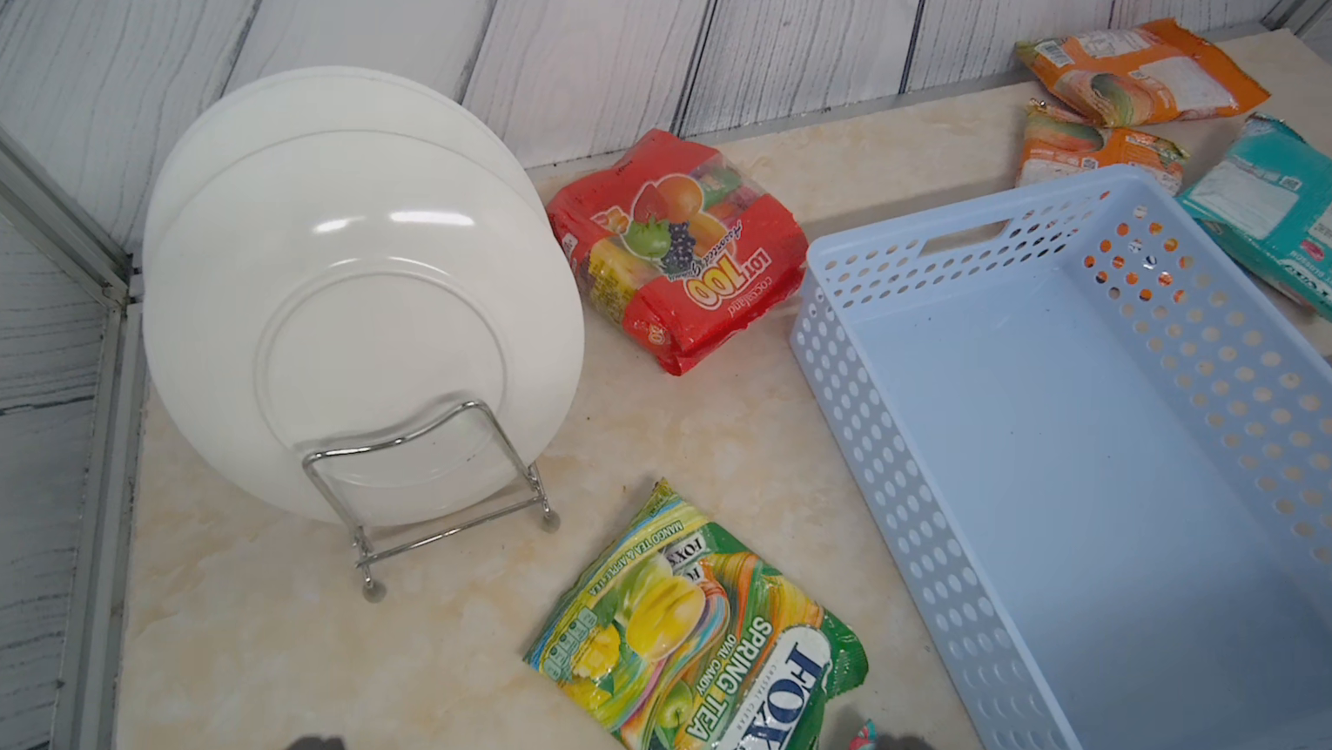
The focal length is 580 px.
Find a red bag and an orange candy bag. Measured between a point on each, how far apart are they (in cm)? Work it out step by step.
Red bag: at (683, 243), depth ≈ 40.9 cm
Orange candy bag: at (1141, 76), depth ≈ 50.4 cm
Offset across the image ≈ 44.2 cm
Depth offset = 50.4 - 40.9 = 9.5 cm
Distance = sqrt(offset across the image^2 + depth offset^2) = sqrt(44.2^2 + 9.5^2) = 45.2 cm
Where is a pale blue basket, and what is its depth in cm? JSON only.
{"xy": [1130, 479], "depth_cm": 37.8}
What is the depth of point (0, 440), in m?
0.376
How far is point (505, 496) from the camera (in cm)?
38.0
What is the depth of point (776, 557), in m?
0.362
